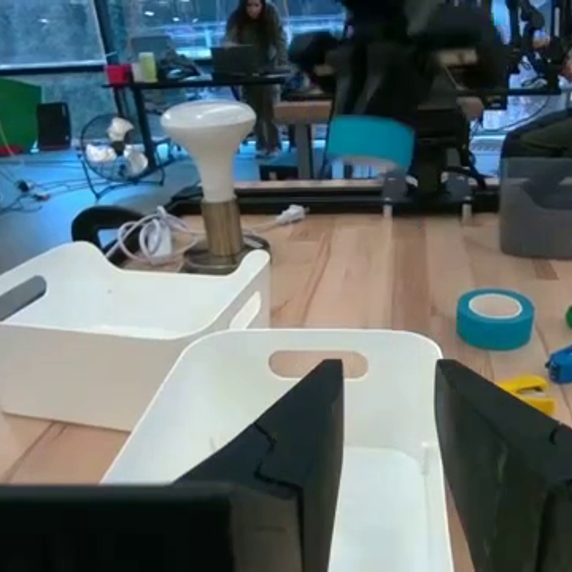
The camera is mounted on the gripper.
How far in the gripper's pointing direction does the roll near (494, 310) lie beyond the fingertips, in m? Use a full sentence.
The forward offset of the roll near (494, 310) from the gripper's fingertips along the approach axis is 0.295 m.
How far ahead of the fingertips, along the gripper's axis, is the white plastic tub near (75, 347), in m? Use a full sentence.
Looking down the gripper's axis, the fingertips are behind the white plastic tub near (75, 347) by 0.179 m.
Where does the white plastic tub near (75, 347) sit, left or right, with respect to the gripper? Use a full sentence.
Measured against the claw, the white plastic tub near (75, 347) lies left.
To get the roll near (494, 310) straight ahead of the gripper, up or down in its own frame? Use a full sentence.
To aim directly at the roll near (494, 310), the end effector must shift, in its own frame, down.
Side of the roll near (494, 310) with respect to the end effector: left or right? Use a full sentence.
The side of the gripper that the roll near (494, 310) is on is the right.
